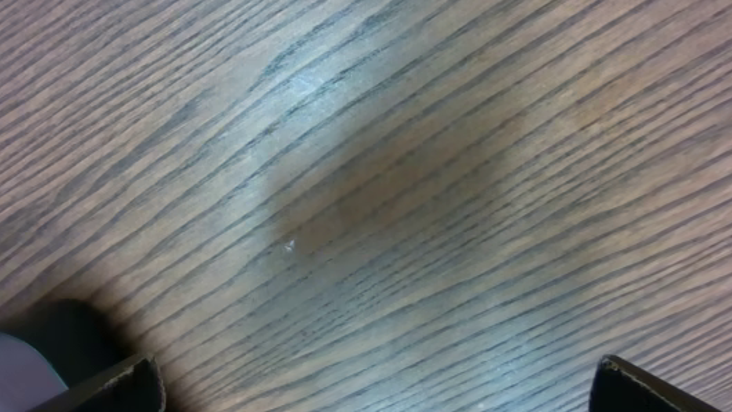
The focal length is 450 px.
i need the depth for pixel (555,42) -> 176 mm
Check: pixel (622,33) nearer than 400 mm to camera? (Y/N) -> Y
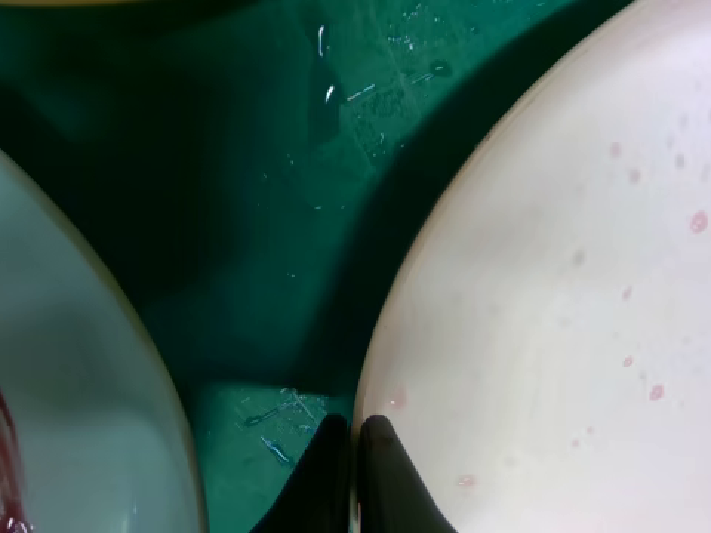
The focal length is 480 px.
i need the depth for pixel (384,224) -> 97 mm
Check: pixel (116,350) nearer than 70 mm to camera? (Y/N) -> N
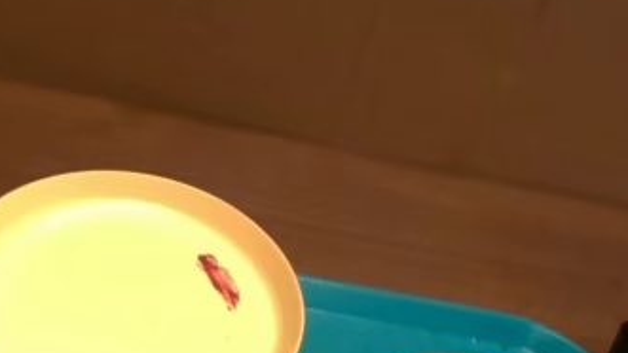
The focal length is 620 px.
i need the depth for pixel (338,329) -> 378 mm
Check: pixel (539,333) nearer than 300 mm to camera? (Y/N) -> N
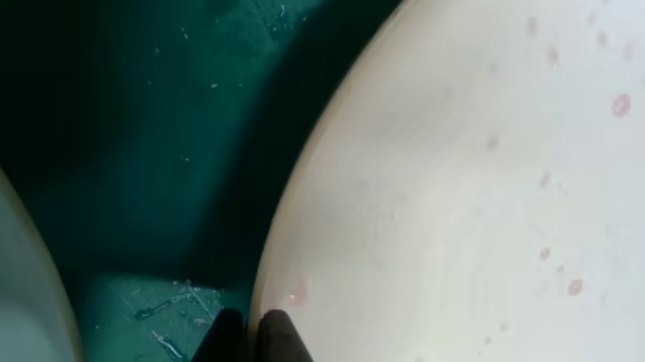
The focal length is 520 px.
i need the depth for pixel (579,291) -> 137 mm
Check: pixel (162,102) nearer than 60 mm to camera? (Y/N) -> N
